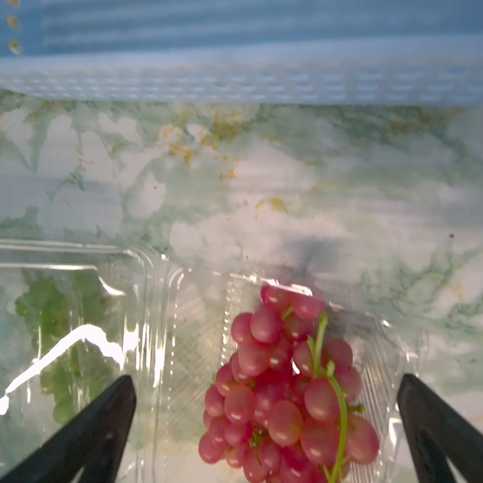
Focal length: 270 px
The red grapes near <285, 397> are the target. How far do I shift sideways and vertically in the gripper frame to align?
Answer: 1.4 centimeters to the right / 5.3 centimeters down
